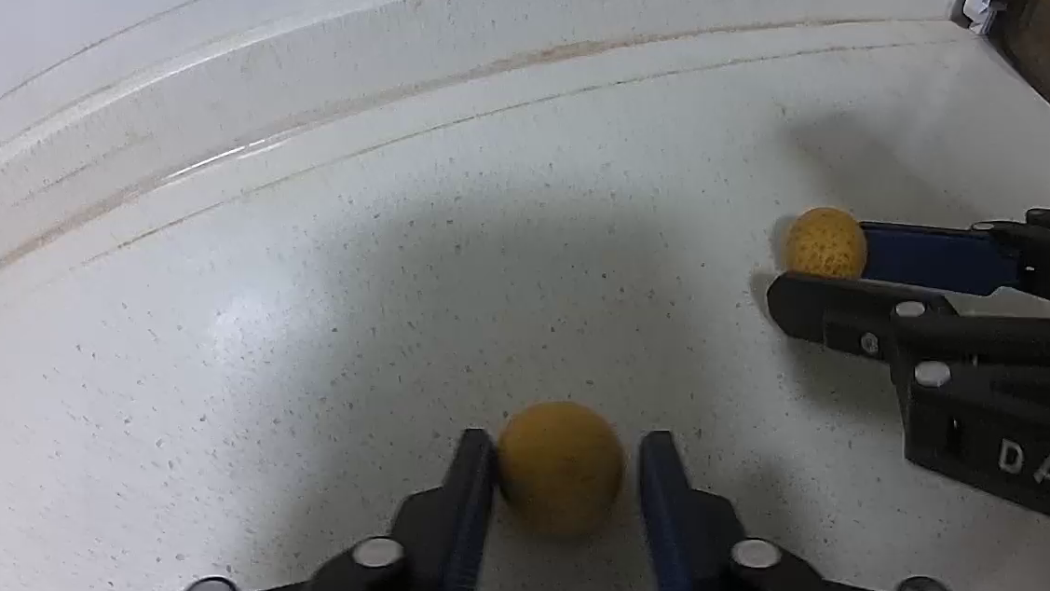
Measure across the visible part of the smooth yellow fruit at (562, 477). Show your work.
Actual size ≈ 3.0 cm
Edge pixels: (558, 402), (567, 539)
Size in pixels = √((567 - 558)² + (539 - 402)²) = 137 px
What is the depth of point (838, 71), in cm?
26.7
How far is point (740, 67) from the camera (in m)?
0.255
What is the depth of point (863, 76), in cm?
26.8
